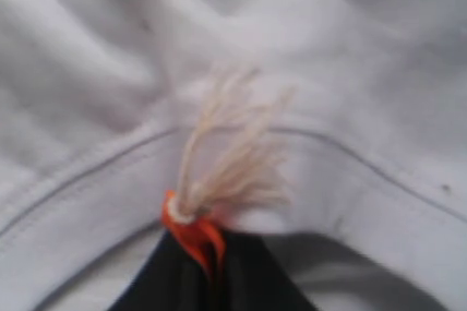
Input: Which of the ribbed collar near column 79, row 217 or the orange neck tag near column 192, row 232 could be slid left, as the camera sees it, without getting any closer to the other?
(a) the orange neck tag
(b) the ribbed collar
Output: (b)
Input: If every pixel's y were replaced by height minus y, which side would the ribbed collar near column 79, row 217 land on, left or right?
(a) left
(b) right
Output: (a)
